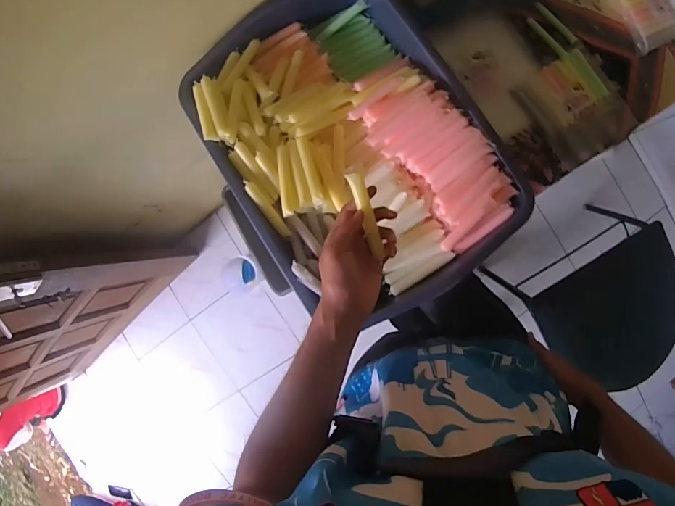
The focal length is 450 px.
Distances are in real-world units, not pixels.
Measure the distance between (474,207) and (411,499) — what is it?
44.3 centimetres

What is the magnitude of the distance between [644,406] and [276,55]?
1.707 metres

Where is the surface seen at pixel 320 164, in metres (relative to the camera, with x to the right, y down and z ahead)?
(-0.027, -0.132, 0.665)

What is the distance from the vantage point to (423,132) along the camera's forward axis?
60.1cm

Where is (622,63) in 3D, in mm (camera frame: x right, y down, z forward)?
(543, -378, 682)

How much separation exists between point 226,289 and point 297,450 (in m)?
1.087

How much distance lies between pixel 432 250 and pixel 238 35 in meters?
0.457

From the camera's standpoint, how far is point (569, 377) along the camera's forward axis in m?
0.563

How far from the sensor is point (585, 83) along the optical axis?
2.250ft

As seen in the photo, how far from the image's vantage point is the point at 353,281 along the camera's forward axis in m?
0.478

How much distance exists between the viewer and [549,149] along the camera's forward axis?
71.1 centimetres

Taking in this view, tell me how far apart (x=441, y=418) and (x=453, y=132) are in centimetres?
39.0

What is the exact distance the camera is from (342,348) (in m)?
0.475

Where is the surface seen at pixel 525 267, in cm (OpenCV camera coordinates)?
(58.0, 4.4, 129.6)

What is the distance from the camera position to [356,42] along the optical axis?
0.697 metres

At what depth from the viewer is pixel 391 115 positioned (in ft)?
1.991

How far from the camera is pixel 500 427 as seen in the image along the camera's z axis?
0.373 metres
